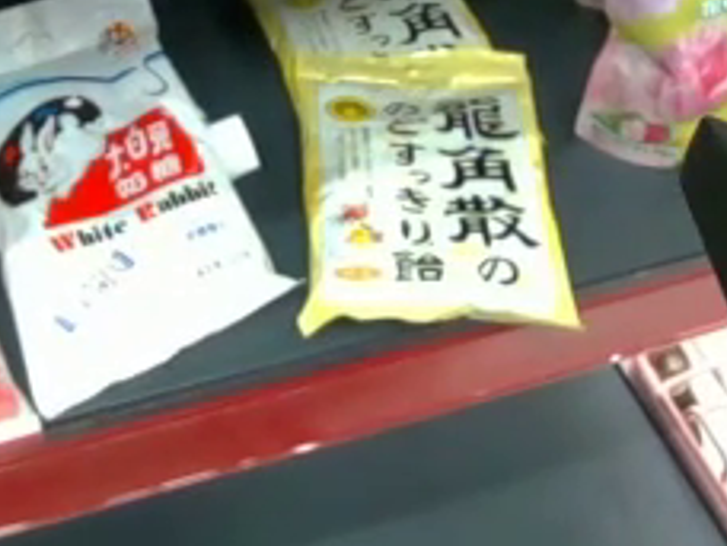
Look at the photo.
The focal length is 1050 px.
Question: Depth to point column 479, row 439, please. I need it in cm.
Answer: 94.1 cm

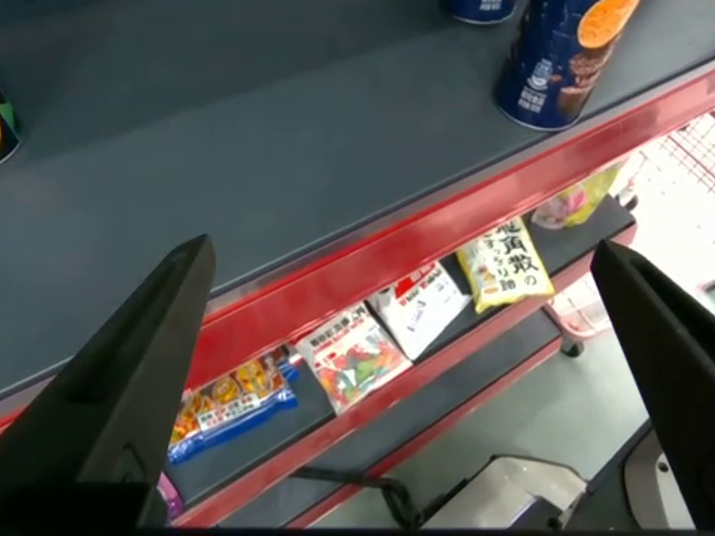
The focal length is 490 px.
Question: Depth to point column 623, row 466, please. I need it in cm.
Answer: 35.2 cm

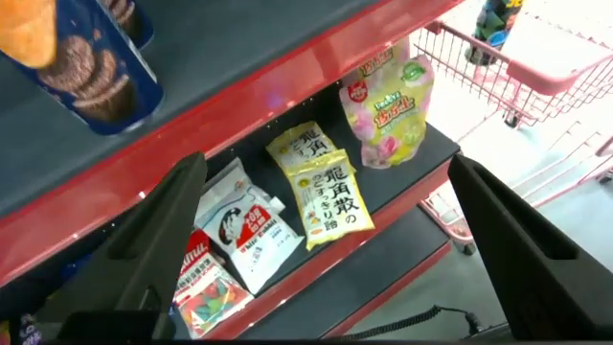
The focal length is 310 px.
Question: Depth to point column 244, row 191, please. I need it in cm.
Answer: 64.0 cm

